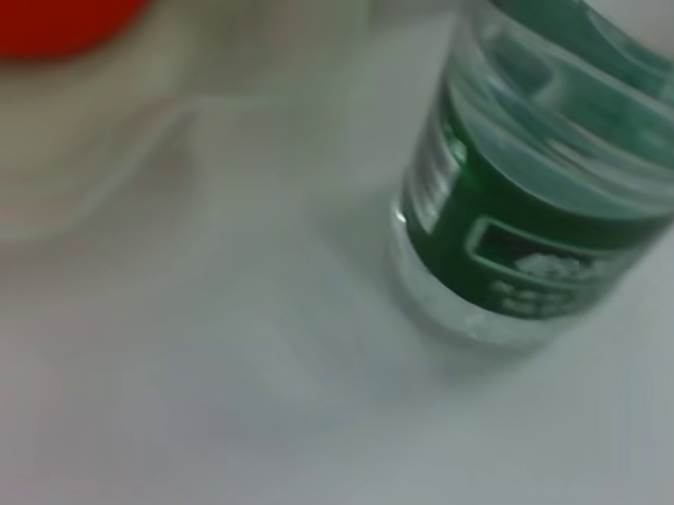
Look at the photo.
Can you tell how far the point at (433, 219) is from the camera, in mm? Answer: roughly 213 mm
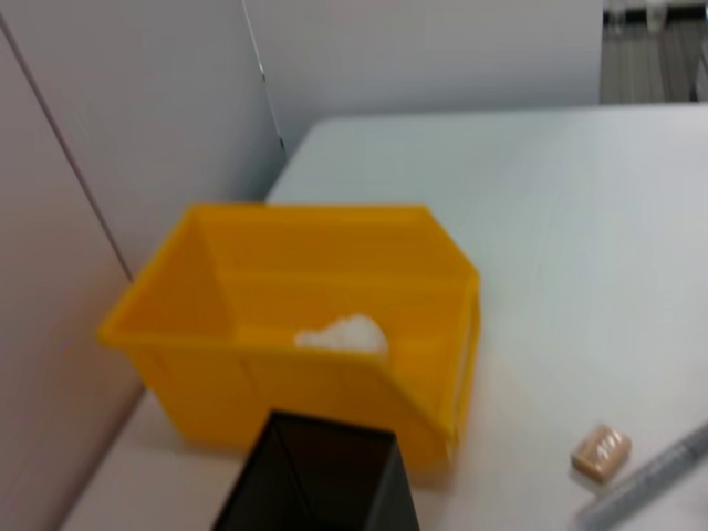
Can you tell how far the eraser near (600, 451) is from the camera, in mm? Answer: roughly 408 mm
